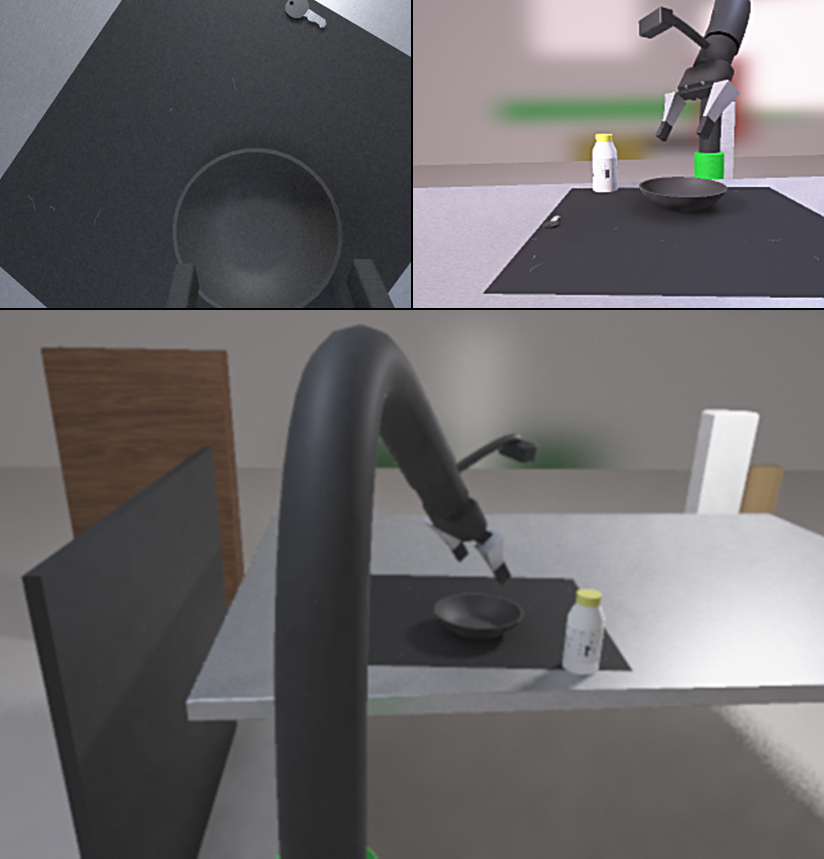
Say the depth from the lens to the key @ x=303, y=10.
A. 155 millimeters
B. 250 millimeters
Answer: B. 250 millimeters
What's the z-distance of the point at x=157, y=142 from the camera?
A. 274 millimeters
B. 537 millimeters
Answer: A. 274 millimeters
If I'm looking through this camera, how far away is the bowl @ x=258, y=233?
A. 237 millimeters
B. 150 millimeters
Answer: A. 237 millimeters
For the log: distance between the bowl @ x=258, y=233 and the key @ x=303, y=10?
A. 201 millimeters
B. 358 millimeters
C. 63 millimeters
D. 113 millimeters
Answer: A. 201 millimeters
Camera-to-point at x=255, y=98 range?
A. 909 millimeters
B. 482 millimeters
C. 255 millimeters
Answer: C. 255 millimeters
